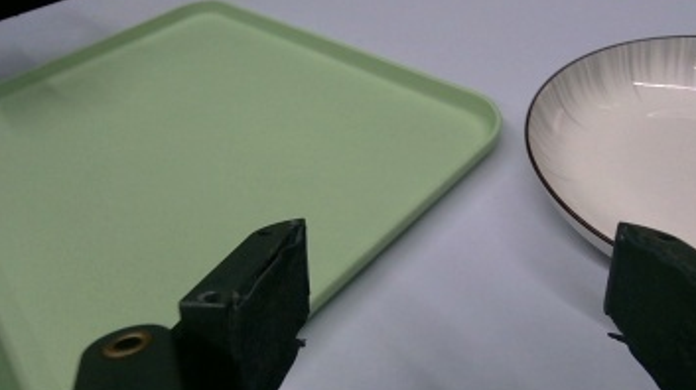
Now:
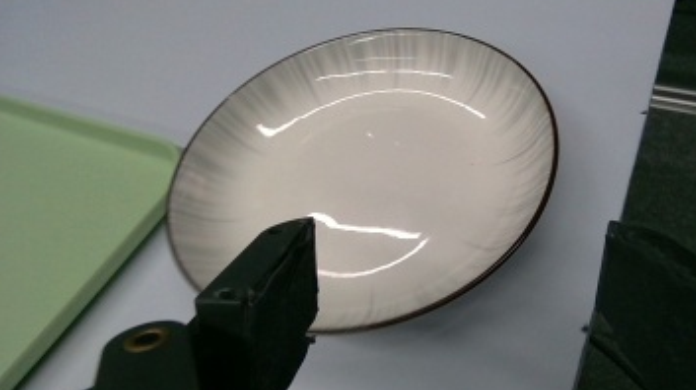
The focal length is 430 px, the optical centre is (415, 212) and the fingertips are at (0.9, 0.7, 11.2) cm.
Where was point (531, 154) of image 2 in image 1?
out of view
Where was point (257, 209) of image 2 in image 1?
[580, 177]
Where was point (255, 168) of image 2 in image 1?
[578, 139]
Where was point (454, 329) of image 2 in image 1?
out of view
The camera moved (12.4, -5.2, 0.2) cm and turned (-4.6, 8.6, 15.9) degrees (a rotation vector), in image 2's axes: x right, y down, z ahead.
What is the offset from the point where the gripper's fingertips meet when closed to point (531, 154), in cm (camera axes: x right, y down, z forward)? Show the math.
Match in image 1: out of view, so can't triangulate
Depth by eye ≈ 19.2 cm
Right of the camera = (x − centre x) × depth / focal length = (531 − 415) × 19.2 / 430 = 5.2 cm
Down from the camera = (y − centre y) × depth / focal length = (154 − 212) × 19.2 / 430 = -2.6 cm
Offset = (right, down, depth) − fingertips = (5.2, -2.6, 19.2) − (0.9, 0.7, 11.2) = (4.3, -3.3, 8.0) cm
Between the fingers? no
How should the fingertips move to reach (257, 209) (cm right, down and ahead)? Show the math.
Match in image 1: (580, 177)
Lens distortion: small
Without the rotation = (580, 177) rotated by (4.6, -8.6, -15.9) degrees = (492, 110)
Shift in x = 492 − 257 = 235 px
Pixels from centre = 492 − 415 = 77 px
Depth = (focal length × move right − pixels from centre × move ahead) / shift = (430 × 12.4 − 77 × 0.2) / 235 = (5332 − 15.4) / 235 = 5316.6 / 235 = 22.6 cm
Right of the camera = (x − centre x) × depth / focal length = (257 − 415) × 22.6 / 430 = -8.3 cm
Down from the camera = (y − centre y) × depth / focal length = (209 − 212) × 22.6 / 430 = -0.2 cm
Offset = (right, down, depth) − fingertips = (-8.3, -0.2, 22.6) − (0.9, 0.7, 11.2) = (-9.2, -0.9, 11.4) cm
Between the fingers? no
